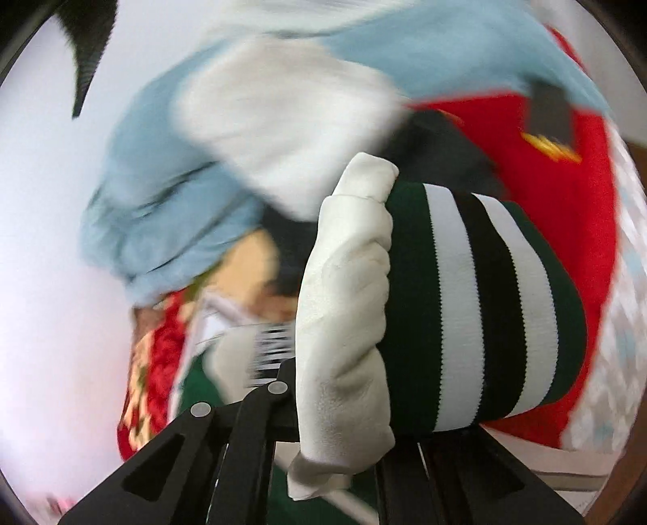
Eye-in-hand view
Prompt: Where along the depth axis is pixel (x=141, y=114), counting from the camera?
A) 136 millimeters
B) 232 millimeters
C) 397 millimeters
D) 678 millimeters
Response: B

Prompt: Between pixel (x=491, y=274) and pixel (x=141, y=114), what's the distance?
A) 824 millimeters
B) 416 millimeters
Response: B

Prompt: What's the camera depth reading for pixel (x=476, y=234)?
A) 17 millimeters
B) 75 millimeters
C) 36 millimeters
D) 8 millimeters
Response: B

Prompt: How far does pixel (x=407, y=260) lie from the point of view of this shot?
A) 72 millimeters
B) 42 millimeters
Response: A

